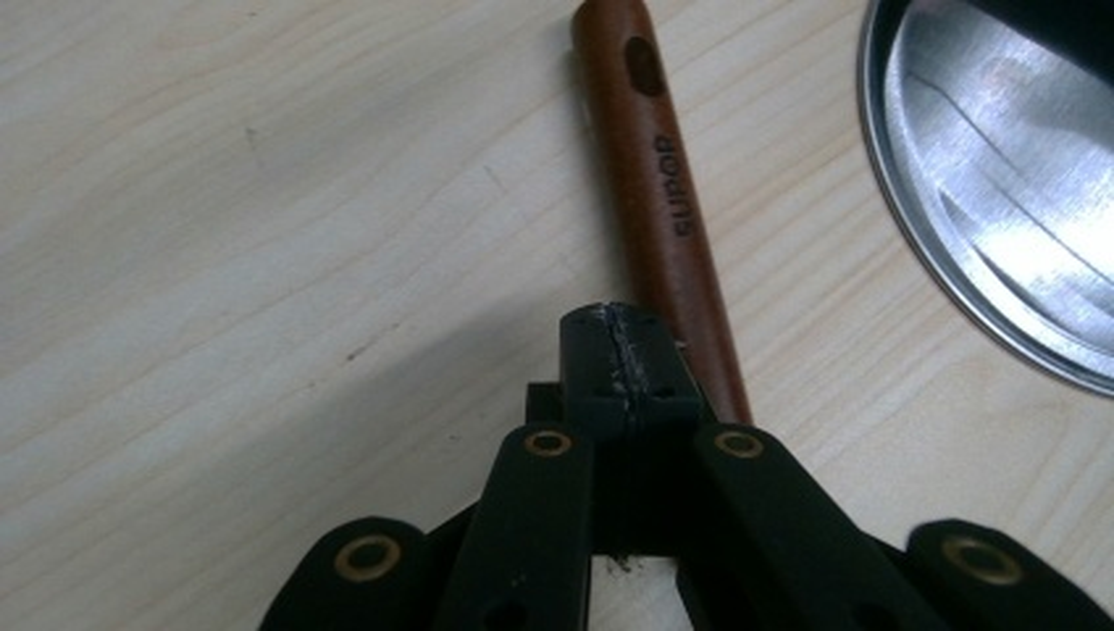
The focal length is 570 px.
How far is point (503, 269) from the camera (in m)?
0.123
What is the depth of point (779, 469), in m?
0.067
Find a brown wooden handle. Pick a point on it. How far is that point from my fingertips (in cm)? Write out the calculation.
Where the fingertips would meet: pixel (605, 353), depth ≈ 11.4 cm
Brown wooden handle: pixel (671, 264), depth ≈ 9.8 cm
Forward = object depth − fingertip depth = 9.8 − 11.4 = -1.6 cm
Right of the fingertips ≈ 1.0 cm
Down from the fingertips ≈ -1.6 cm
Straight-line distance = √(forward² + right² + down²) = √((-1.6)² + 1.0² + (-1.6)²) = 2.5 cm
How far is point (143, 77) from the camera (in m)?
0.120
